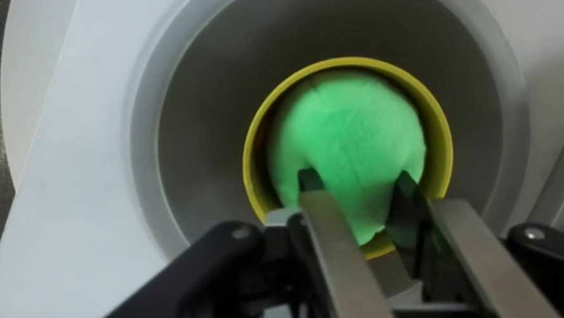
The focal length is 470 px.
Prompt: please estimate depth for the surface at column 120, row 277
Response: around 20.0 centimeters

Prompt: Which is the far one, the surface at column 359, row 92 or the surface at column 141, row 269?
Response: the surface at column 141, row 269

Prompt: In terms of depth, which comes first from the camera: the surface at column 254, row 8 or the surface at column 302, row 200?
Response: the surface at column 302, row 200

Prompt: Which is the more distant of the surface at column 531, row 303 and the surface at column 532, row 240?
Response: the surface at column 532, row 240

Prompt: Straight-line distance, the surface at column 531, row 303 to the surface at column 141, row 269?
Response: around 15.5 centimeters

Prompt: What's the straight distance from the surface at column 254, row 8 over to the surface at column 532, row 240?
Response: around 12.1 centimeters

